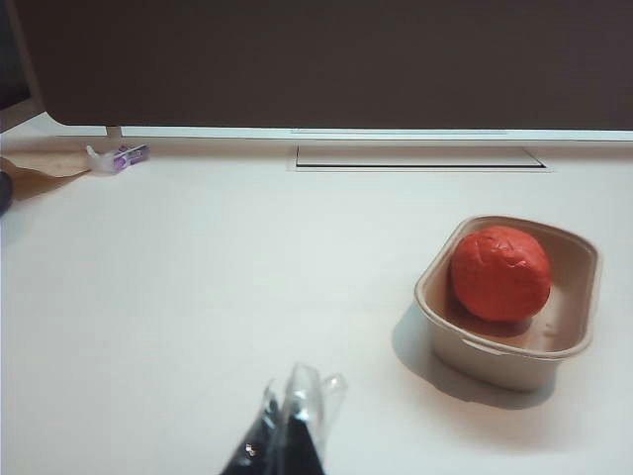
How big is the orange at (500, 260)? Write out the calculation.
True span ≈ 7.3 cm
Opposite edges: (500, 226), (500, 322)
Span in pixels = 322 - 226 = 96 px
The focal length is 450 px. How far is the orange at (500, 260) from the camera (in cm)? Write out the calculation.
Distance = focal length · true span / span in pixels = 450 · 7.3 / 96 = 34.2 cm
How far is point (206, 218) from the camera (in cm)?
52.4
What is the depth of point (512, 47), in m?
0.71
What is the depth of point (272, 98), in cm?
75.0
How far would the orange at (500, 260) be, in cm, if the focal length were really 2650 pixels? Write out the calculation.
Distance = focal length · true span / span in pixels = 2650 · 7.3 / 96 = 201.5 cm
